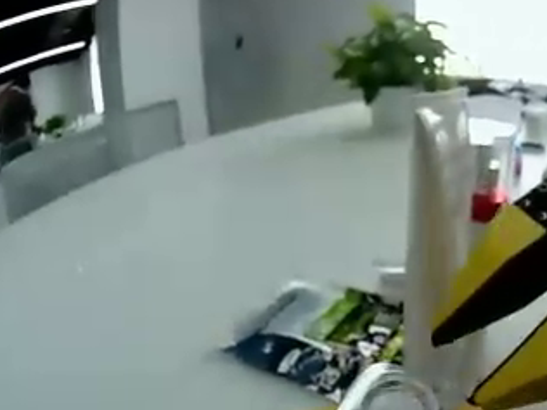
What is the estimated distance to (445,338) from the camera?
100 mm

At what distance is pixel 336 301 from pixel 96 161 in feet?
3.50

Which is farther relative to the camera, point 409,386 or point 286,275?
point 286,275

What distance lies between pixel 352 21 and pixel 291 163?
6.741 ft

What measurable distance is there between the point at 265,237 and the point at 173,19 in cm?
261.9

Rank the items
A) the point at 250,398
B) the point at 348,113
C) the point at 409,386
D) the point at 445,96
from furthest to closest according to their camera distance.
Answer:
the point at 348,113 > the point at 250,398 > the point at 445,96 > the point at 409,386

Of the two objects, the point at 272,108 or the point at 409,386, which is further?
the point at 272,108

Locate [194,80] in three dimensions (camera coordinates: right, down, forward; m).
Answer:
(-0.674, -0.989, 2.798)

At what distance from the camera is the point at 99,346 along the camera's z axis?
1.018 feet

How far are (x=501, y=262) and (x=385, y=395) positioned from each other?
53 mm

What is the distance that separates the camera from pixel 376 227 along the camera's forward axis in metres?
0.44

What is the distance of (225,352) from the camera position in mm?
279

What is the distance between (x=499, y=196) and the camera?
0.543 feet

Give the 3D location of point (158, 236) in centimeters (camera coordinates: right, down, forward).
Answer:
(-17.2, 4.0, 52.5)

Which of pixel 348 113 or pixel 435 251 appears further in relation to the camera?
pixel 348 113

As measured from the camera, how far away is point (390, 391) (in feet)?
0.30

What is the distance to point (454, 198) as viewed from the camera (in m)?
0.13

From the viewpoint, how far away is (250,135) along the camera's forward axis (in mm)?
1155

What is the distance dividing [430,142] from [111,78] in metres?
2.86

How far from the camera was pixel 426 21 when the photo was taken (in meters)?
0.94

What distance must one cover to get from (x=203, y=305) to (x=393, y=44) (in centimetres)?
84.8

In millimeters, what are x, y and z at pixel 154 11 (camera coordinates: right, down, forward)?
(-968, -1419, 2363)

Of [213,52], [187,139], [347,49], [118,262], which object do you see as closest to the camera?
[118,262]
